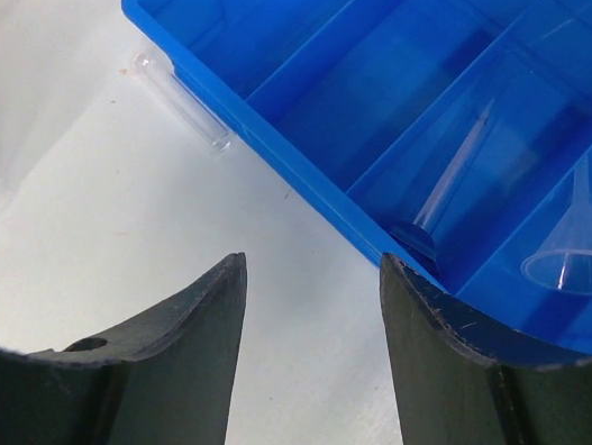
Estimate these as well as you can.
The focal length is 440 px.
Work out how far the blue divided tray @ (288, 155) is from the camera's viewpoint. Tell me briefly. 233 millimeters from the camera.
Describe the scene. A blue container with dividers sits on a white surface, with some clear items inside its compartments. A small clear tube lies on the surface beside it. Two dark gripper fingers reach in from the bottom of the view.
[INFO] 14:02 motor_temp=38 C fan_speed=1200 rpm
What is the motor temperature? The motor temperature is 38 C.
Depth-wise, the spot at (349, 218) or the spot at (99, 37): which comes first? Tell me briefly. Looks like the spot at (349, 218).
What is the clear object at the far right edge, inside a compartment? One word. Funnel
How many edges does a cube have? A cube has 12 edges.
